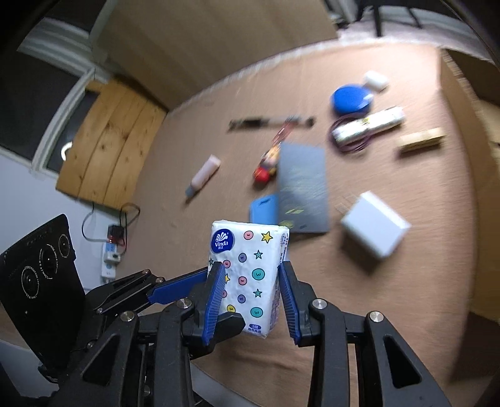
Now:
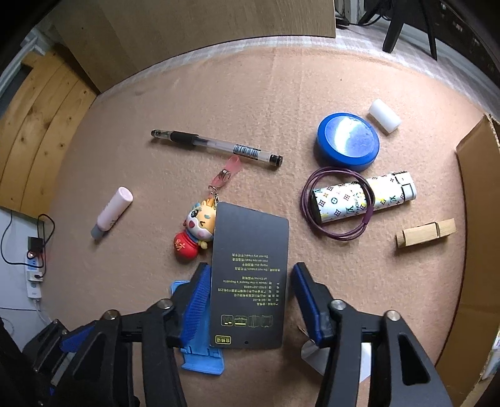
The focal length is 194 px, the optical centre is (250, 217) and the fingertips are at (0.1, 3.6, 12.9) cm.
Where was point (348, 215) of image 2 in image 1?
[360, 138]
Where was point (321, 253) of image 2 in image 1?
[345, 163]
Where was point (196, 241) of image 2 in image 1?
[268, 169]
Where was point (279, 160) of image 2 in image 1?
[313, 119]
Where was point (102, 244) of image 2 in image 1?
[192, 202]
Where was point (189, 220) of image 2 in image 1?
[262, 157]
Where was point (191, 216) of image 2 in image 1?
[263, 155]
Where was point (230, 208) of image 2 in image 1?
[288, 147]
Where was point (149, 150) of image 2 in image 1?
[227, 135]
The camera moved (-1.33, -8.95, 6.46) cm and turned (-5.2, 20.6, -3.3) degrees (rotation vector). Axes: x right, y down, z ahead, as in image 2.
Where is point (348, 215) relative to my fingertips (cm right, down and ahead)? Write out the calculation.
Match in image 1: (360, 138)
Lens distortion: too large to triangulate
Depth by eye ≈ 11.6 cm
Right of the camera ≈ 6.4 cm
Down from the camera ≈ -0.1 cm
From the fingertips = (right, down, depth) − fingertips = (6.4, -0.1, 11.6) − (0.1, 3.6, 12.9) = (6.3, -3.7, -1.3) cm
Between the fingers? no
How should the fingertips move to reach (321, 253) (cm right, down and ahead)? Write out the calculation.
Match in image 1: (345, 163)
Lens distortion: too large to triangulate
Depth by eye ≈ 12.2 cm
Right of the camera ≈ 4.7 cm
Down from the camera ≈ 2.4 cm
From the fingertips = (right, down, depth) − fingertips = (4.7, 2.4, 12.2) − (0.1, 3.6, 12.9) = (4.6, -1.2, -0.7) cm
Between the fingers? maybe
